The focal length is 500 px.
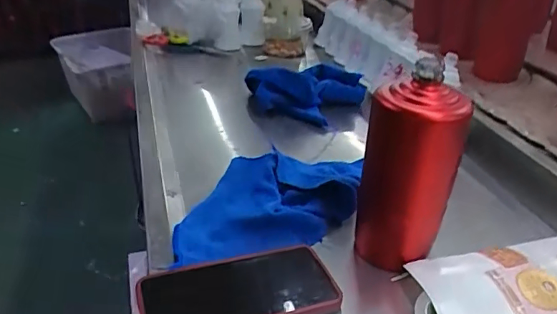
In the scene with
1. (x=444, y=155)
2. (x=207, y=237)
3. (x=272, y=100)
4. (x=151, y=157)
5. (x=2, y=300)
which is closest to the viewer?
(x=444, y=155)

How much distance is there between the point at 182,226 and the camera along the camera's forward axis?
1.714ft

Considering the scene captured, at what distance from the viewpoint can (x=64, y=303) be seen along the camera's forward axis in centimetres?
118.2

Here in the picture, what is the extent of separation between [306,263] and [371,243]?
0.229 feet

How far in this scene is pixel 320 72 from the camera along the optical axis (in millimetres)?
864

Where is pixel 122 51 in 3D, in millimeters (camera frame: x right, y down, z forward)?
(-681, -458, 2191)

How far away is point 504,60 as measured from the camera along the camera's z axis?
904 millimetres

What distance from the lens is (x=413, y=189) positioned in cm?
44.7

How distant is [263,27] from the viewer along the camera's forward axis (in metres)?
1.07

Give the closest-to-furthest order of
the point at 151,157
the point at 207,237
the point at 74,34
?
the point at 207,237, the point at 151,157, the point at 74,34

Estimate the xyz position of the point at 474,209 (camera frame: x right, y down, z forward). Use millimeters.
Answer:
(255, 69, 654)

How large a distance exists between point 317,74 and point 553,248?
0.48 metres

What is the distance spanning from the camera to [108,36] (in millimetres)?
2271

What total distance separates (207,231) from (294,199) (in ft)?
0.33

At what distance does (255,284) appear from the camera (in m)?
0.45

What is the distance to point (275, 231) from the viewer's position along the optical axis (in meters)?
0.51

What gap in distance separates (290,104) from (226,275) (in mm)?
364

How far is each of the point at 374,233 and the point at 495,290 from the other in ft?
0.38

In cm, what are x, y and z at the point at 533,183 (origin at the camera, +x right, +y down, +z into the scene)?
(32.5, 3.3, 63.7)

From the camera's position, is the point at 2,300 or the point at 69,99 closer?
the point at 2,300

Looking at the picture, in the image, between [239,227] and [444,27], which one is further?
[444,27]

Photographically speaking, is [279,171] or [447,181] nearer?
[447,181]

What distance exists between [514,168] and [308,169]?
0.27 meters
